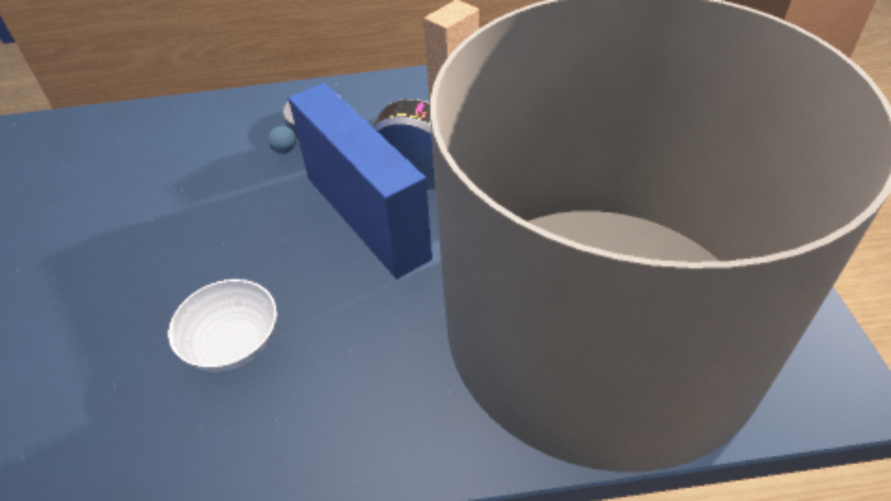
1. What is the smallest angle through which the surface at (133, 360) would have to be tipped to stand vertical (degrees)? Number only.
90
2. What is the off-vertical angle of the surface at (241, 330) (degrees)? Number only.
89
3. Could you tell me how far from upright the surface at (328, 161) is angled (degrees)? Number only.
0
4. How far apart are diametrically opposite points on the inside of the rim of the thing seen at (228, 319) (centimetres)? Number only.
7.8
